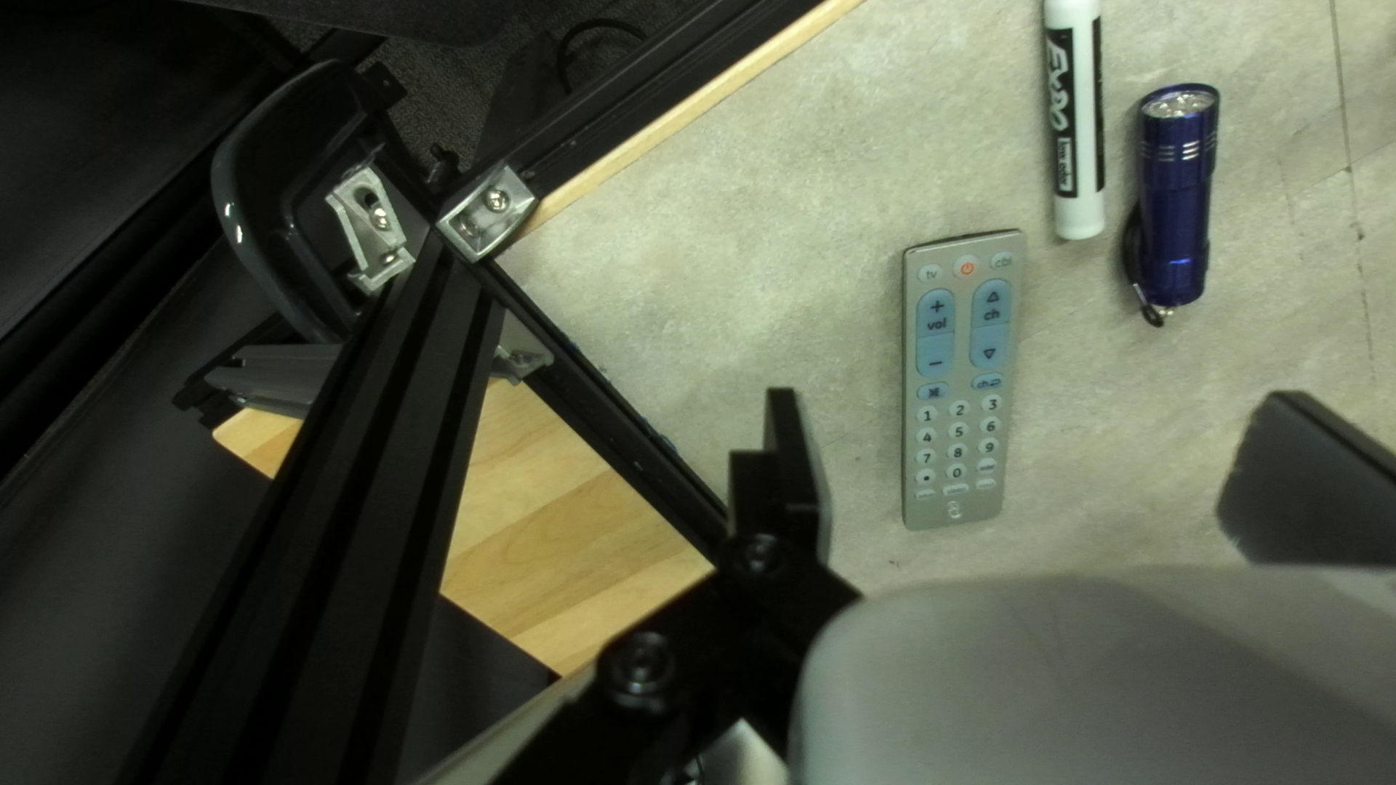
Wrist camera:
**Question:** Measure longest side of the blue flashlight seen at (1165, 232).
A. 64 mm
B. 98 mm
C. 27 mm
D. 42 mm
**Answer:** B. 98 mm

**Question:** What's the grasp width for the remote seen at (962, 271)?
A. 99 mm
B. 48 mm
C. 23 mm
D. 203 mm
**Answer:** B. 48 mm

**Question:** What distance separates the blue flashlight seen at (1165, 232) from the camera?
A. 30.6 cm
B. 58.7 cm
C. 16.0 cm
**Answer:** A. 30.6 cm

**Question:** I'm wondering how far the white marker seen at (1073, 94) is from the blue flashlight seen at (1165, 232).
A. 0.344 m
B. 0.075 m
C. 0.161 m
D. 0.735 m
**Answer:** B. 0.075 m

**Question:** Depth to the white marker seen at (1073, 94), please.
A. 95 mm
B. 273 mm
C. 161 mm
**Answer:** B. 273 mm

